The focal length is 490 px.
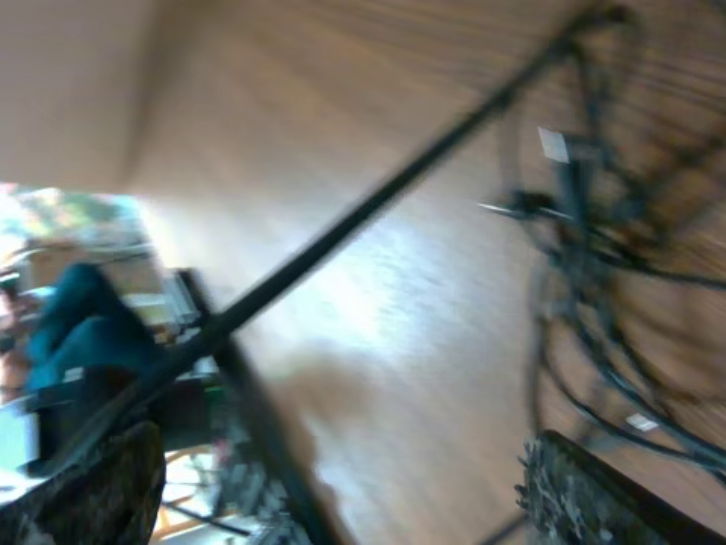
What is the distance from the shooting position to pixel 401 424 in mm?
311

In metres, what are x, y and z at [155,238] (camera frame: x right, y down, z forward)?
(-0.304, -0.050, 0.708)

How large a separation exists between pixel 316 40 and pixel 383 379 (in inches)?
10.54

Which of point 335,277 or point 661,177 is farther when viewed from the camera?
point 335,277

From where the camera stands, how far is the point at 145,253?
2.679 meters

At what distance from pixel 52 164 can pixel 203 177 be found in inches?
14.75

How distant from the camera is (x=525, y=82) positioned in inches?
9.65

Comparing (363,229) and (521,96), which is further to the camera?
(363,229)

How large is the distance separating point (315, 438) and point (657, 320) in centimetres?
26.7

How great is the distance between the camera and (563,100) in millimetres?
230

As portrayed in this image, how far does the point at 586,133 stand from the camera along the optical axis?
221 mm

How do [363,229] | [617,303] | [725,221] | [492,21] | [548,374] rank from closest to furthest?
[725,221]
[617,303]
[548,374]
[492,21]
[363,229]

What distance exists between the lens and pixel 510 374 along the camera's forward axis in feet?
0.823

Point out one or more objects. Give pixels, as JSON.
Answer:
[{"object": "dark cord", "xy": [371, 212]}, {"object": "cables", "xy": [598, 241]}]

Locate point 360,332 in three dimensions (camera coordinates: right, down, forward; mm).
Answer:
(-2, 42, 343)

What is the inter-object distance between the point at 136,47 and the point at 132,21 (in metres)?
0.036

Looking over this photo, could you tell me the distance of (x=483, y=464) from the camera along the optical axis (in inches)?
10.34

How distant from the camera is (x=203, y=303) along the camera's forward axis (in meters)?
0.551
